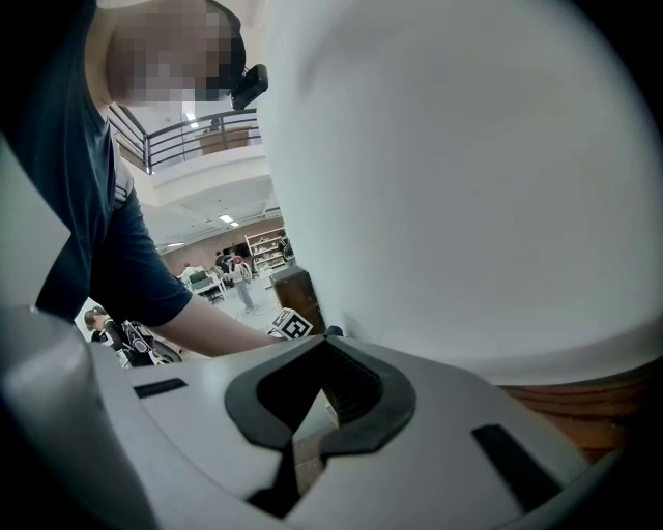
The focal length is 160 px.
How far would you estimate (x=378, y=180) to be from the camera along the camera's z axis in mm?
182

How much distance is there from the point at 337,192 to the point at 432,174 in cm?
17.3

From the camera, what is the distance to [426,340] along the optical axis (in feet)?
0.674

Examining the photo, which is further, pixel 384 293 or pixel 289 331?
pixel 289 331

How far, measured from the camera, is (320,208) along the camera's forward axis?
1.129 feet

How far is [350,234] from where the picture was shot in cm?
28.1

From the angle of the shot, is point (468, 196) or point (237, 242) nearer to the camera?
point (468, 196)

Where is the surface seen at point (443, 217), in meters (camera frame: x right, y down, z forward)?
(0.110, -0.044, 0.131)

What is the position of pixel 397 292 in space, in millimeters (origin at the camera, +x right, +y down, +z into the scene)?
(101, 46, 230)

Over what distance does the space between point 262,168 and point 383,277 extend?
114.49 inches

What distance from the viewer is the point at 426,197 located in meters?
0.139

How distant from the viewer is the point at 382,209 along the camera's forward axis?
0.644ft

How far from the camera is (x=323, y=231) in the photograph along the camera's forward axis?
0.373 meters

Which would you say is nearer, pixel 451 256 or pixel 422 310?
pixel 451 256

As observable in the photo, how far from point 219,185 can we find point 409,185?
291.2cm

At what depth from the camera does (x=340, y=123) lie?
188 mm

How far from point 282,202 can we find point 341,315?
0.509 metres

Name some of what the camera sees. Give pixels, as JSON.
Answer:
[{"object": "railed balcony", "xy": [186, 136]}, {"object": "bare forearm", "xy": [224, 334]}, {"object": "dark blue sleeve", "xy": [113, 259]}]
